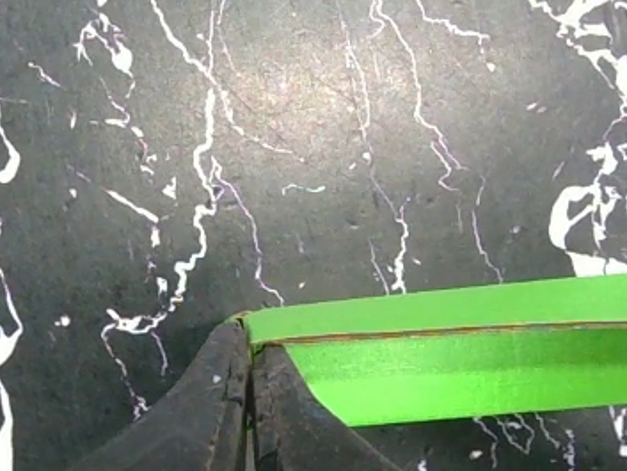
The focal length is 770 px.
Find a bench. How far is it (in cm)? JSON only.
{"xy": [54, 36], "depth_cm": 23.1}
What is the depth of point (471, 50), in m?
0.237
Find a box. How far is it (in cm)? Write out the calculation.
Position in the image: (555, 370)
Endpoints: (560, 280), (571, 409)
Span in the image = √((571 - 560)² + (409 - 280)²) = 129 px
Physical span ≈ 2.8 cm
Depth = focal length × physical span / span in the image = 770 × 2.8 / 129 = 16.7 cm
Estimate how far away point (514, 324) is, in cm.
15.0
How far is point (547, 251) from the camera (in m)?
0.242
